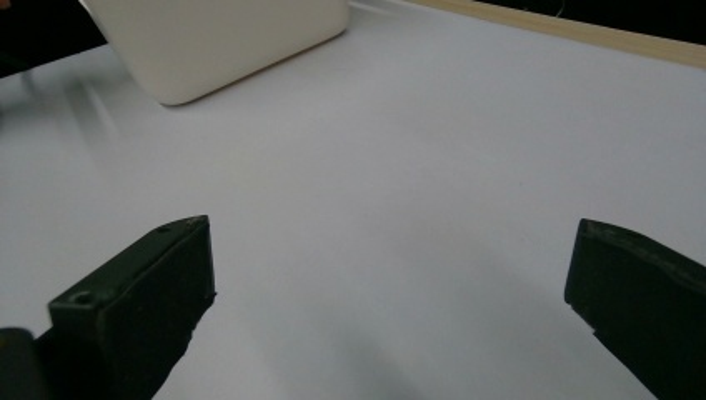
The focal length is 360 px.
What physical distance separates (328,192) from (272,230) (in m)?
0.045

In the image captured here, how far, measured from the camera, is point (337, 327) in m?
0.176

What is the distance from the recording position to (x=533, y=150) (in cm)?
24.3

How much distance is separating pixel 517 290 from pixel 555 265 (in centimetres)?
2.5

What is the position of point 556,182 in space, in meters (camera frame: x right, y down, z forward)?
(0.124, -0.010, 0.219)

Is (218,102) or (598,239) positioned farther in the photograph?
(218,102)

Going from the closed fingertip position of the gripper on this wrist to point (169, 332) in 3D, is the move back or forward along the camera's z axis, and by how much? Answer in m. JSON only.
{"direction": "back", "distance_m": 0.044}

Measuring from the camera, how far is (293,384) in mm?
161

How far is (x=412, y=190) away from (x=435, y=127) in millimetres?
72

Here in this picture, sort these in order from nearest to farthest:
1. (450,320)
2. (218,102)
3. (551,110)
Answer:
(450,320) → (551,110) → (218,102)

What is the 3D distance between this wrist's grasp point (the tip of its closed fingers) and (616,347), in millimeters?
64

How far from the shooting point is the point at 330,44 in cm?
42.0

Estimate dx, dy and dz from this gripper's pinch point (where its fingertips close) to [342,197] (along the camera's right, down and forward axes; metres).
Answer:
(-0.016, -0.008, 0.126)

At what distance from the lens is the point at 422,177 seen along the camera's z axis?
241 mm

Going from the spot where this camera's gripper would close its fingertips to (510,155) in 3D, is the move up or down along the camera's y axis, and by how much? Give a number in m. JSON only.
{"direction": "up", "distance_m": 0.036}

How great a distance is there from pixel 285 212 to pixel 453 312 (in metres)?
0.121

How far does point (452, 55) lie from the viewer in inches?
14.06

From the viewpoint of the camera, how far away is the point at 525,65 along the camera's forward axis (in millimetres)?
324

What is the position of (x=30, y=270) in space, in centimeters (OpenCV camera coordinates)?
(-21.1, 4.7, 23.6)

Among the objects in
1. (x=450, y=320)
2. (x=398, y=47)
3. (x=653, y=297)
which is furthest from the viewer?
(x=398, y=47)

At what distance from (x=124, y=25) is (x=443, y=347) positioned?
33.6 cm

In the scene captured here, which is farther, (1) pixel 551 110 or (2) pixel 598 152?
(1) pixel 551 110

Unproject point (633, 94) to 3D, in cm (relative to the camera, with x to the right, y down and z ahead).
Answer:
(21.3, -8.0, 27.2)

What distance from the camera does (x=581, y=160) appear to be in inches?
9.00

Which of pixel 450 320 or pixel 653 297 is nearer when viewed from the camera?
pixel 653 297

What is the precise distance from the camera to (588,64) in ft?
1.016

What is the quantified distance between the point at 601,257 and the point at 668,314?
15 mm
